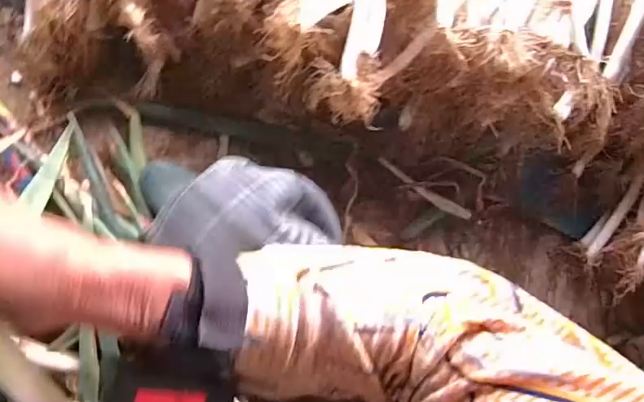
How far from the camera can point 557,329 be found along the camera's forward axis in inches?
9.60

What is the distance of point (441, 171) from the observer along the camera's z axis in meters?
0.784

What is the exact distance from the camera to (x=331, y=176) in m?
0.791

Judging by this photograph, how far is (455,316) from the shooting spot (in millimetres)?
254

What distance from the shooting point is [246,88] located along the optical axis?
73.6 centimetres

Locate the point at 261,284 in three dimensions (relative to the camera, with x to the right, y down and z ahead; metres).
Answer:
(-0.028, 0.039, 0.231)

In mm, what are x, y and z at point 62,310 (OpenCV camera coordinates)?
(-107, 49, 188)

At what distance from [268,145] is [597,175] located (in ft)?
1.947

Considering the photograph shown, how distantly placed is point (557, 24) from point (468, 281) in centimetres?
53.5

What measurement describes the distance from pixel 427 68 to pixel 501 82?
10.7 centimetres

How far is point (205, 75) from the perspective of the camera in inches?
28.74

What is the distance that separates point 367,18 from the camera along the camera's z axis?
0.609 metres

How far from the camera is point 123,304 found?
20.3 centimetres

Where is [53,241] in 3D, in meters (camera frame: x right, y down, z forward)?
(-0.107, 0.019, 0.182)

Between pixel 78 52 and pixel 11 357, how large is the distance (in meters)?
0.611

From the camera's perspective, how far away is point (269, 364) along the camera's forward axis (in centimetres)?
23.9
